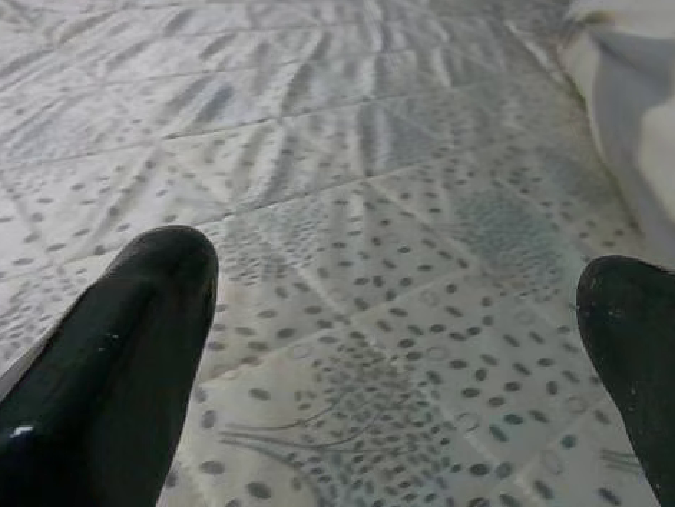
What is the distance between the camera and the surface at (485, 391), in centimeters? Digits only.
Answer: 25.5
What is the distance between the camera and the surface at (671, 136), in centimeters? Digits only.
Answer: 35.9
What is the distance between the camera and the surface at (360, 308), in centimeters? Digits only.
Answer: 28.7
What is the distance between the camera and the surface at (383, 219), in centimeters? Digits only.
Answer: 35.1
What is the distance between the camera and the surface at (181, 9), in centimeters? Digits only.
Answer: 62.3
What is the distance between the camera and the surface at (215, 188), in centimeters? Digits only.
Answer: 35.6
